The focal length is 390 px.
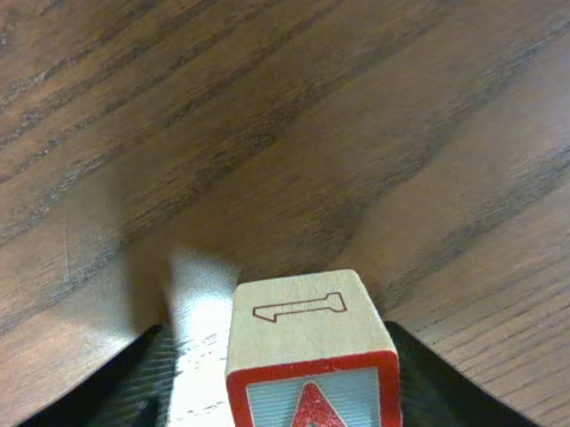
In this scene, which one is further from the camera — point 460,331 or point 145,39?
point 460,331

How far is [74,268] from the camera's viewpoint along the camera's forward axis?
85 mm

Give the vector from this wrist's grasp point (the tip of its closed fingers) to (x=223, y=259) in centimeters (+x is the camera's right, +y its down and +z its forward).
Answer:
(-1.0, -2.4, -0.8)

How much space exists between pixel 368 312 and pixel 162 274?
0.046 meters

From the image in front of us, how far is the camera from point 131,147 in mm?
78

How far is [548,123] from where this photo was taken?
0.268ft

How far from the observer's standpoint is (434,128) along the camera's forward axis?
81mm

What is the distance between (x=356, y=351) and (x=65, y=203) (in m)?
0.066

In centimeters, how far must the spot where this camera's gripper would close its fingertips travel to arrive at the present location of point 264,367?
3.2

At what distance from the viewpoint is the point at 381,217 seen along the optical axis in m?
0.086

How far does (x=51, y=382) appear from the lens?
0.311 feet

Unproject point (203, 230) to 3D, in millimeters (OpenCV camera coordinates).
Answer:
(-18, 4, 84)

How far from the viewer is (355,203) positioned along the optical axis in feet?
0.277

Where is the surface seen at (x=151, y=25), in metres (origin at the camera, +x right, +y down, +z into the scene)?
(-0.025, -0.035, 0.071)

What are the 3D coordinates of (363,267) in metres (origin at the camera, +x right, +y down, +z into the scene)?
(0.018, 0.012, 0.090)

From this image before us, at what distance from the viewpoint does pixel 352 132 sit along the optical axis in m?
0.080

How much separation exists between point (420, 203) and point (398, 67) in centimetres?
2.9

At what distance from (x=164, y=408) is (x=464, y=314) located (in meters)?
0.076

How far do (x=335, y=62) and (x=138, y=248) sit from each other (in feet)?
0.188

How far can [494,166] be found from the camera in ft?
0.275

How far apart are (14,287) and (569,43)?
0.422 feet

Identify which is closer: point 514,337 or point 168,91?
point 168,91

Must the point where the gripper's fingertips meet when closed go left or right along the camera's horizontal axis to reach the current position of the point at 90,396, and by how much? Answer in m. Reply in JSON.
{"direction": "left", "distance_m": 0.027}
